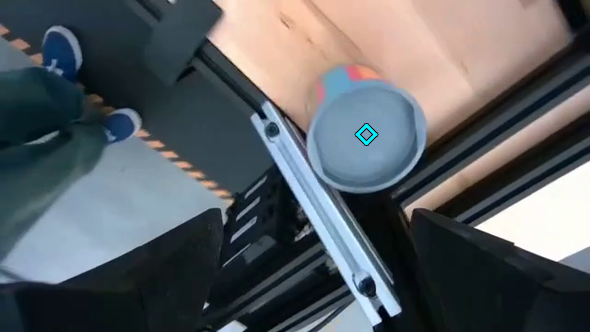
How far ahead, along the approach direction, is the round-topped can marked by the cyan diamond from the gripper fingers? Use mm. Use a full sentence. Depth-wise, along the approach, the round-topped can marked by the cyan diamond lies in front of the fingers by 63 mm.
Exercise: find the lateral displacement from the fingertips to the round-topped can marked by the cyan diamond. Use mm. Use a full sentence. The lateral offset of the round-topped can marked by the cyan diamond from the gripper fingertips is 29 mm right.
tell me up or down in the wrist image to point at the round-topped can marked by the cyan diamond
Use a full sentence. From the wrist cam's viewpoint, getting the tool on the round-topped can marked by the cyan diamond means going up.
